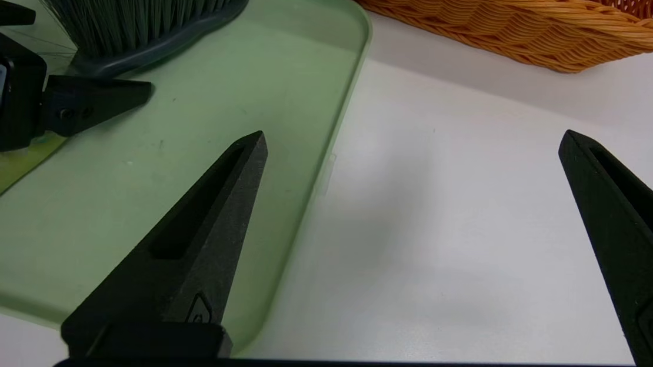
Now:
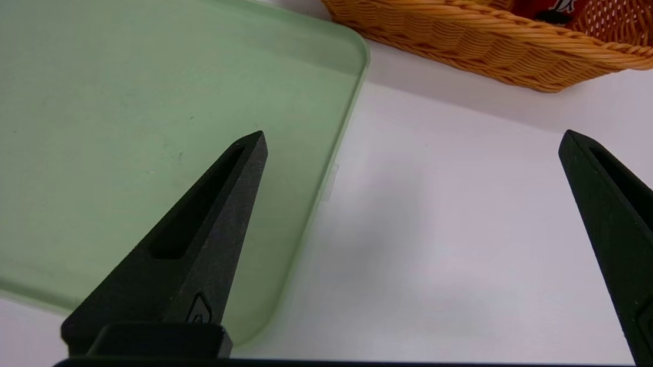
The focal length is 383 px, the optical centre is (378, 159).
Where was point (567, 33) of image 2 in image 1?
[598, 8]
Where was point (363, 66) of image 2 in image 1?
[364, 42]
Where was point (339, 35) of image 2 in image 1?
[338, 7]
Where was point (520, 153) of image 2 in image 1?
[535, 141]
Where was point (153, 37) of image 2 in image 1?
hidden
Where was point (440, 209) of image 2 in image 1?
[448, 203]
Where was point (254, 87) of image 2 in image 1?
[243, 65]
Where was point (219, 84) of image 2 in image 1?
[204, 63]
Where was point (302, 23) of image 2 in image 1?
out of view
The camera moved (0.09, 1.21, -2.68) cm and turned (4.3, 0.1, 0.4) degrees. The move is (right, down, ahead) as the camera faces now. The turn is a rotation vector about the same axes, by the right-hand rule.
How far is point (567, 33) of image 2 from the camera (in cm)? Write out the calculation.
Same point in image 1: (598, 8)
Lens distortion: small
Corrected for the turn = (598, 8) rotated by (-4.3, -0.1, -0.4) degrees = (590, 39)
Disparity in x = 590 - 567 = 23 px
Pixels from centre = 590 - 378 = 212 px
Depth = (focal length * move right - pixels from centre * move ahead) / disparity = (383 * 0.09 - 212 * (-2.68)) / 23 = (34.47 - (-568.16)) / 23 = 602.63 / 23 = 26.2 cm
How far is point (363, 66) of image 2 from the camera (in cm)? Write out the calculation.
Same point in image 1: (364, 42)
Lens distortion: small
Corrected for the turn = (364, 42) rotated by (-4.3, -0.1, -0.4) degrees = (363, 73)
Disparity in y = 73 - 66 = 7 px, too small to triangulate
Depth by eye: about 33.1 cm
